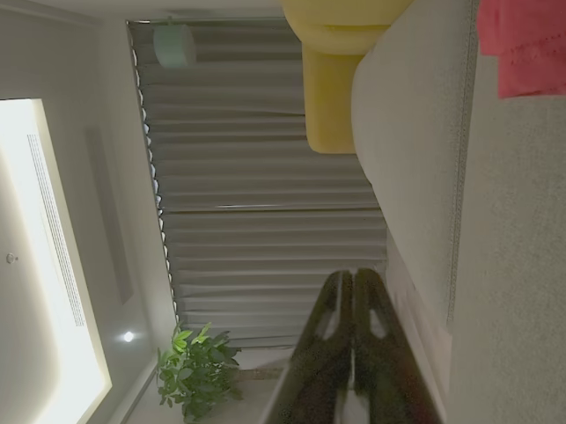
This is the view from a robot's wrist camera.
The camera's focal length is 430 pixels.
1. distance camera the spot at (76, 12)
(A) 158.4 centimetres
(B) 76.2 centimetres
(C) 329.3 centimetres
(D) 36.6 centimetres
C
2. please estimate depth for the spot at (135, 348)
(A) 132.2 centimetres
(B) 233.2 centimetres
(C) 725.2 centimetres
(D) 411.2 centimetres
D
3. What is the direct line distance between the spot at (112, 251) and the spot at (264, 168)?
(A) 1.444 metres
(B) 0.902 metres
A
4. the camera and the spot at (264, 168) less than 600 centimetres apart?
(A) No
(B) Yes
B
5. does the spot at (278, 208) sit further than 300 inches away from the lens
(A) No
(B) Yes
A
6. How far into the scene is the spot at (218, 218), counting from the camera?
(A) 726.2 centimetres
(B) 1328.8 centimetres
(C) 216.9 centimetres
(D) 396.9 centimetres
D
